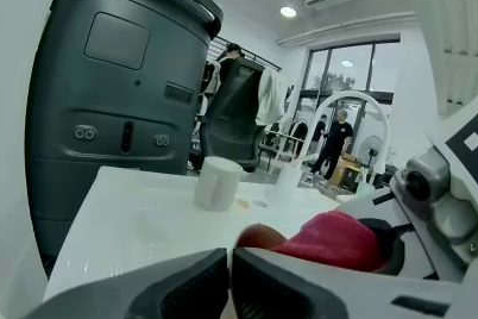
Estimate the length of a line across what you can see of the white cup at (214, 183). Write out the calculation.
Actual size ≈ 8.2 cm
Edges: (198, 178), (237, 191)
Size in pixels = √((237 - 198)² + (191 - 178)²) = 41 px
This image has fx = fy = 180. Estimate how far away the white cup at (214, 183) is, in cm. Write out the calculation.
Depth = focal length · actual size / size in pixels = 180 · 8.2 / 41 = 36.0 cm
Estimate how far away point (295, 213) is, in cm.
46.3
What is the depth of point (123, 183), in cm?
31.9
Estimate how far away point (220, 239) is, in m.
0.28
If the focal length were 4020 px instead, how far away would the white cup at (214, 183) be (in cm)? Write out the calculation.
Depth = focal length · actual size / size in pixels = 4020 · 8.2 / 41 = 804.0 cm
